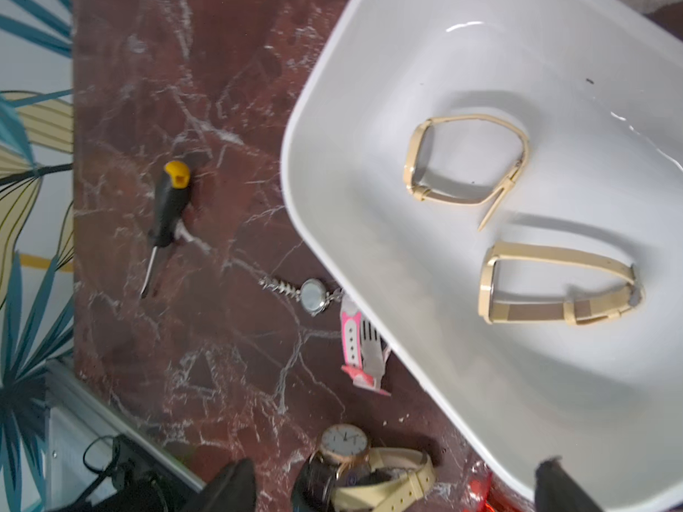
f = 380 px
Q: Making a two-panel strip of the gold-cased watch located at [421, 192] and the beige watch located at [581, 312] arranged as they are in the photo, which panel goes on the right, the gold-cased watch located at [421, 192] or the beige watch located at [581, 312]?
A: the beige watch
Q: After a horizontal flip of the image, would the gold-cased watch located at [421, 192] sit on the left side of the beige watch located at [581, 312]?
A: no
